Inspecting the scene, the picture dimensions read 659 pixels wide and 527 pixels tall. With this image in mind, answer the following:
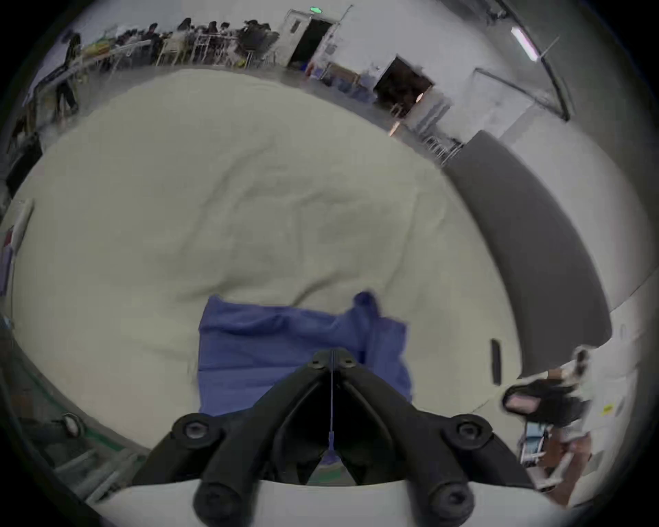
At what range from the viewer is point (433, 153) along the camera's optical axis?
14.921 ft

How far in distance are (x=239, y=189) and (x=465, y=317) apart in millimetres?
592

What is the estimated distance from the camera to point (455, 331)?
37.5 centimetres

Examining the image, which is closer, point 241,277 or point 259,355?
point 259,355

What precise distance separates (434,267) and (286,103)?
83.2 centimetres

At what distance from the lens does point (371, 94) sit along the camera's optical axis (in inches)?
163.79

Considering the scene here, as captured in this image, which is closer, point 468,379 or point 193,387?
point 193,387

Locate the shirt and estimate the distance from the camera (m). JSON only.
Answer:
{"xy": [271, 350], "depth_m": 0.154}

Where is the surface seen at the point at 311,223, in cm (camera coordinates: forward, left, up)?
(33.6, 3.2, 7.1)

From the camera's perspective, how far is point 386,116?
479.1cm

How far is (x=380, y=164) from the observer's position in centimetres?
63.7

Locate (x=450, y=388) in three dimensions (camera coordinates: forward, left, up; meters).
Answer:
(0.288, -0.239, -0.247)

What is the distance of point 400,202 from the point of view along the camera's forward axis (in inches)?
21.19

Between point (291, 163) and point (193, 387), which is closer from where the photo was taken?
point (193, 387)

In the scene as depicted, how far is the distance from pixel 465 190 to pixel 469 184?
4.8 cm

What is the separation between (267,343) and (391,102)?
8304 millimetres

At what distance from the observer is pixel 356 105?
12.249 ft

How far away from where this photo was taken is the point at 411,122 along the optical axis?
4.934 meters
